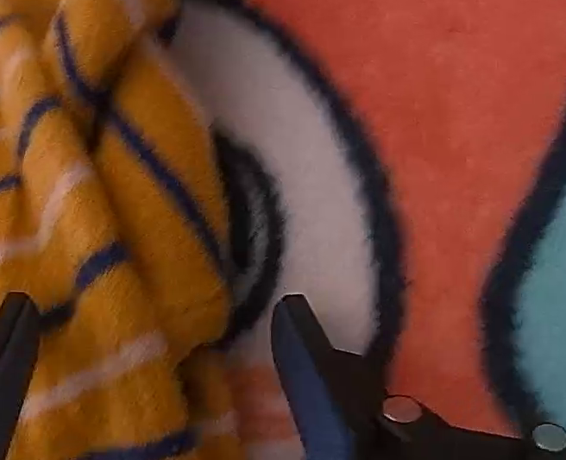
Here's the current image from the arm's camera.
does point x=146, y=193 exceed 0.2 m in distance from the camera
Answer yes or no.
no
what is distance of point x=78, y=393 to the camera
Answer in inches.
~4.6 in
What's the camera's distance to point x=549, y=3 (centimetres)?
~11.6 cm
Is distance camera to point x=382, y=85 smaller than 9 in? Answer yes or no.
yes
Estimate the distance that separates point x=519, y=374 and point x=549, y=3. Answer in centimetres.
~8.8 cm
